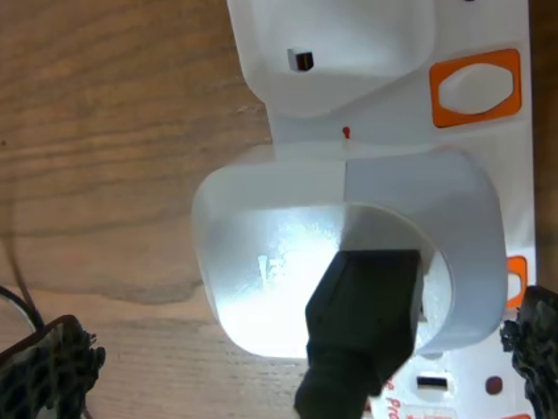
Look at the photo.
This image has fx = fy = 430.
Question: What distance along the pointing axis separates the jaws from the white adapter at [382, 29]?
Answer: Approximately 28 mm.

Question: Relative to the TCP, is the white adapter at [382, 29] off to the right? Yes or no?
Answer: Yes

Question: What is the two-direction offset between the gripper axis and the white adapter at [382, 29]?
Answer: 21 mm to the right, then 62 mm up.

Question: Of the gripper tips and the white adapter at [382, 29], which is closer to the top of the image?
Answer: The white adapter at [382, 29].

